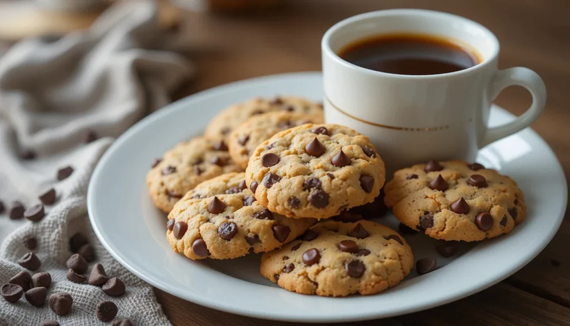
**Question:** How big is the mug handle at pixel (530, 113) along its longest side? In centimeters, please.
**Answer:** 4.4 centimeters

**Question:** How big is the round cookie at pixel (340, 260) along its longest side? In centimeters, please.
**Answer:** 6.4 centimeters

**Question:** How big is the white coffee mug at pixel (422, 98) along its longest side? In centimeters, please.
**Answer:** 10.5 centimeters

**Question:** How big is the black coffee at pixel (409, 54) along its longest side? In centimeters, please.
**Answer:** 7.1 centimeters

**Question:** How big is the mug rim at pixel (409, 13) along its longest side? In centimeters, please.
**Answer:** 8.6 centimeters

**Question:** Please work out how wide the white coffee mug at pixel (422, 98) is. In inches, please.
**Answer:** 2.9 inches

